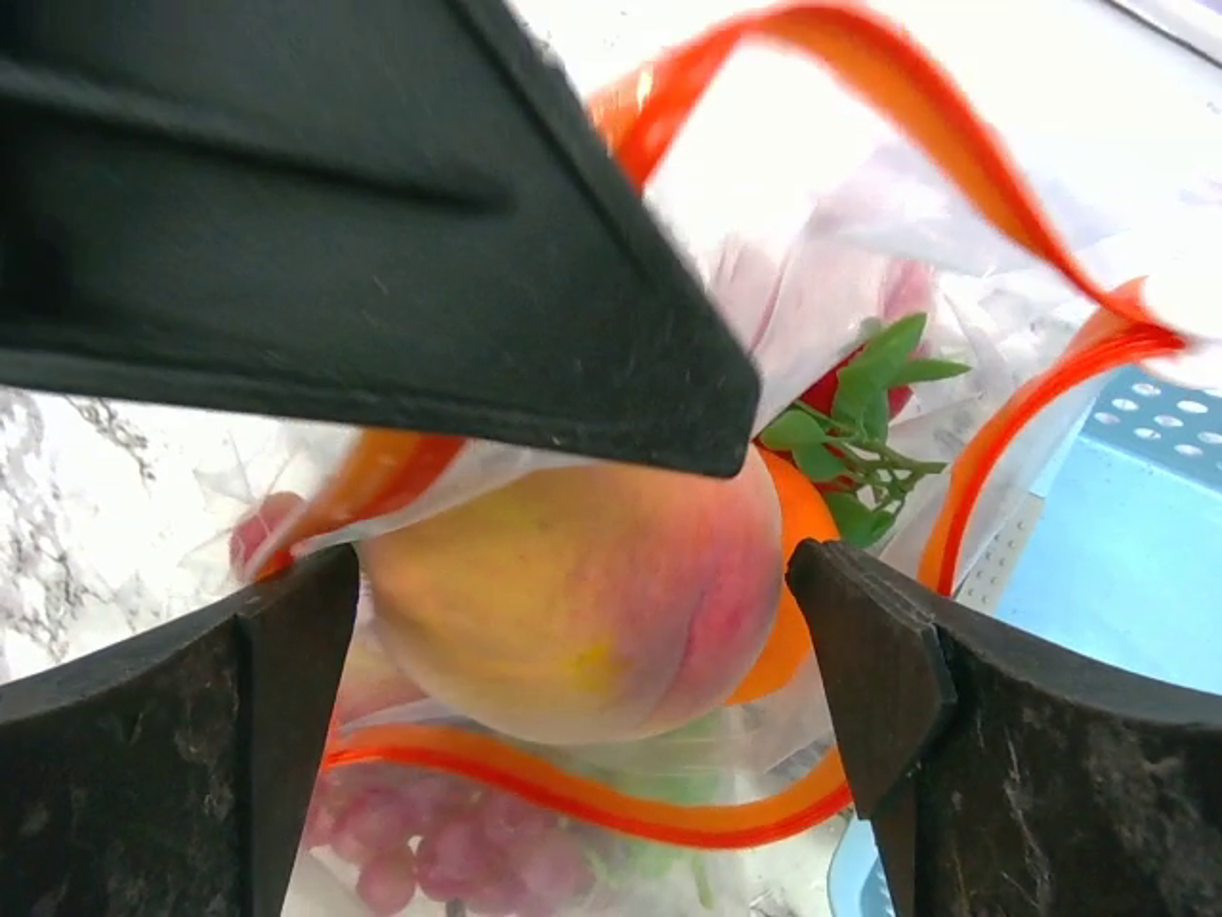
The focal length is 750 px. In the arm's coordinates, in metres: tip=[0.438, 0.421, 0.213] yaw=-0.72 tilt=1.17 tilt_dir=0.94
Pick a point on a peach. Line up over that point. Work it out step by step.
Peach: pixel (592, 602)
Going straight down, the gripper lands at: (580, 554)
Offset right in the picture ≈ 0.004 m
Offset up in the picture ≈ -0.011 m
Picture right, in the arm's axes = (cos(yaw), sin(yaw)) = (cos(-0.72), sin(-0.72)) = (0.752, -0.659)
Picture up, in the arm's axes = (-sin(yaw), cos(yaw)) = (0.659, 0.752)
Move = offset right * picture right + offset up * picture up = 0.004 * (0.752, -0.659) + (-0.011) * (0.659, 0.752) = (-0.004, -0.011) m
Target = tip + move = (0.438, 0.421) + (-0.004, -0.011) = (0.434, 0.410) m
Distance to move = sqrt((-0.004)^2 + (-0.011)^2) = 0.012 m
Lined up before moving (within 0.02 m)? 0.012 < 0.02, so yes
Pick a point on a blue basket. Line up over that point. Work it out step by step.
Blue basket: pixel (1114, 581)
Going straight down, the gripper lands at: (580, 554)
Offset right in the picture ≈ 0.170 m
Offset up in the picture ≈ 0.008 m (measured parallel to the ground, though from here the point appears below the landing spot)
Picture right, in the arm's axes = (cos(yaw), sin(yaw)) = (cos(-0.72), sin(-0.72)) = (0.752, -0.659)
Picture up, in the arm's axes = (-sin(yaw), cos(yaw)) = (0.659, 0.752)
Move = offset right * picture right + offset up * picture up = 0.170 * (0.752, -0.659) + 0.008 * (0.659, 0.752) = (0.133, -0.106) m
Target = tip + move = (0.438, 0.421) + (0.133, -0.106) = (0.571, 0.315) m
Distance to move = sqrt(0.133^2 + (-0.106)^2) = 0.170 m
Lined up before moving (within 0.02 m)? 0.170 >= 0.02, so no
